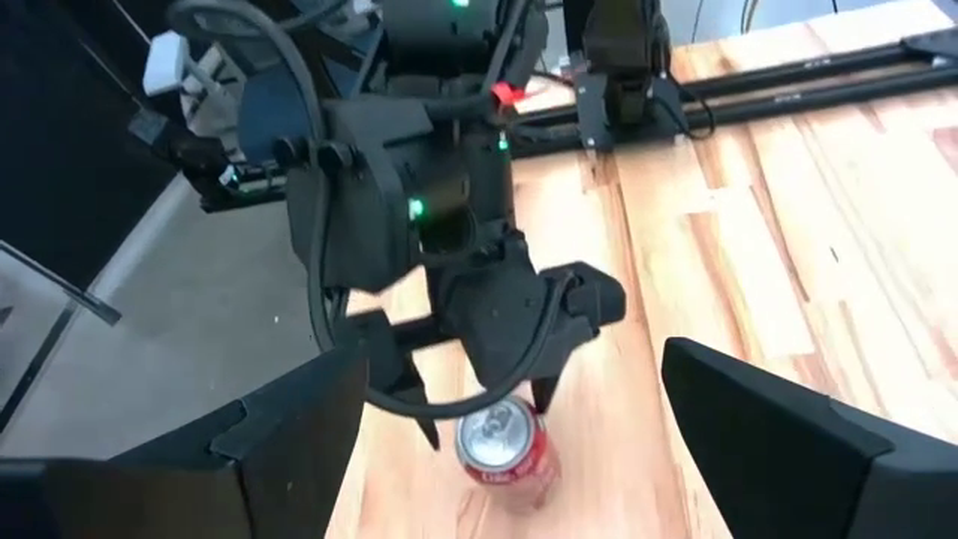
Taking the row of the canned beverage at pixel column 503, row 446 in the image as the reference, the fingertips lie above it.
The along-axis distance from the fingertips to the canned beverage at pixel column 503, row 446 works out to 16 cm.
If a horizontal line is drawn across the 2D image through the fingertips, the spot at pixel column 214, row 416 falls below it.
